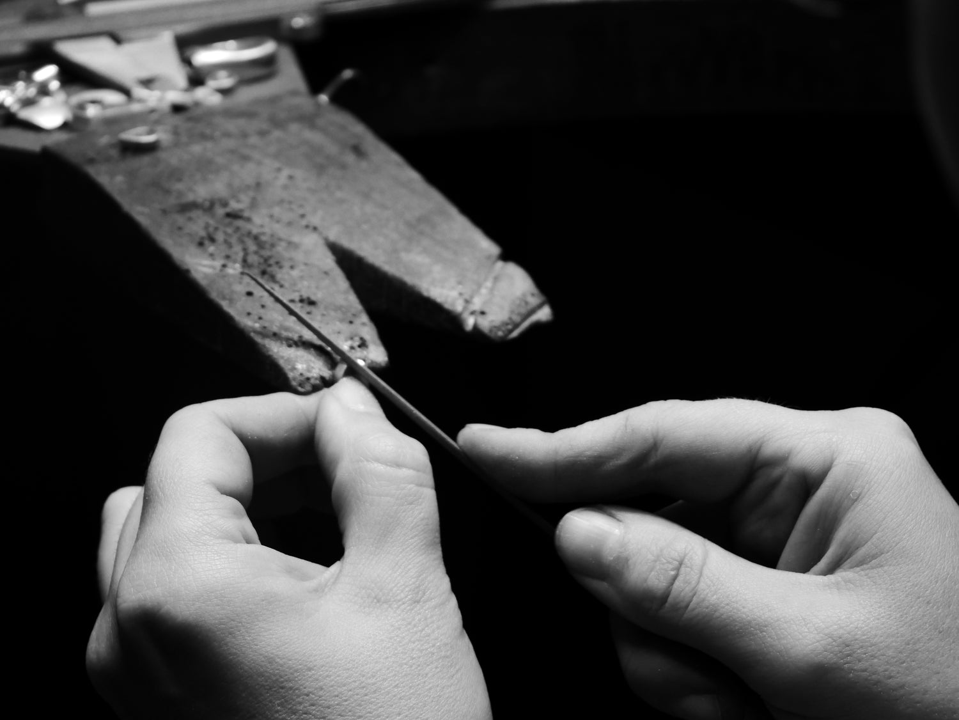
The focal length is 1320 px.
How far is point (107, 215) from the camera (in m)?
0.372
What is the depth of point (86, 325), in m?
0.416
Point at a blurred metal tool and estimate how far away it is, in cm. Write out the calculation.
Position in the image: (404, 406)
Endpoints: (245, 272), (550, 533)
Size in pixels = √((550 − 245)² + (533 − 272)²) = 401 px
Real size ≈ 9.5 cm
Distance from the camera = focal length × real size ÷ size in pixels = 1320 × 9.5 ÷ 401 = 31.3 cm
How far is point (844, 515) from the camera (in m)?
0.293
